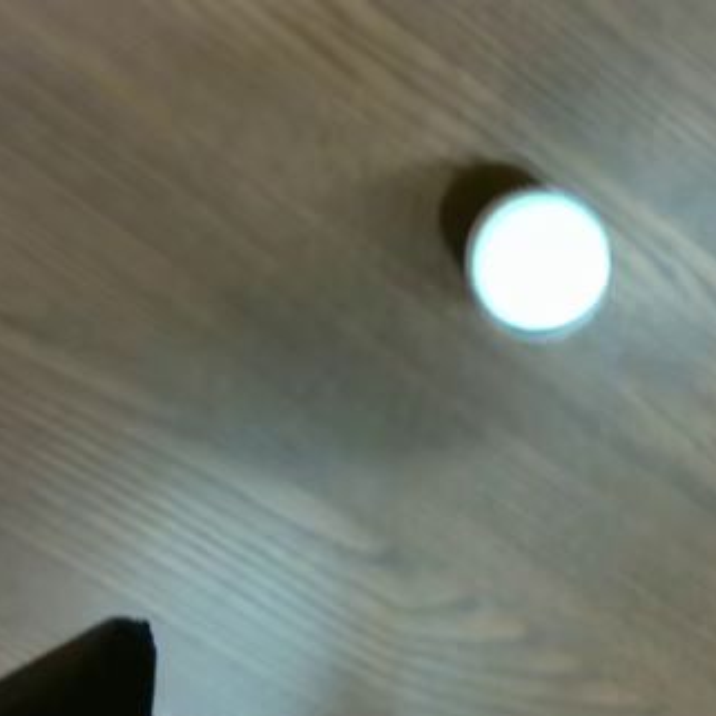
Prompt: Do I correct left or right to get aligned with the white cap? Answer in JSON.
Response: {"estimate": "right"}

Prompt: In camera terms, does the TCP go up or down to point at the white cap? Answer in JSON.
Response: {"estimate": "up"}

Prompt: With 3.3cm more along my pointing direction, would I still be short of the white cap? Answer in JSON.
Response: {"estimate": true}

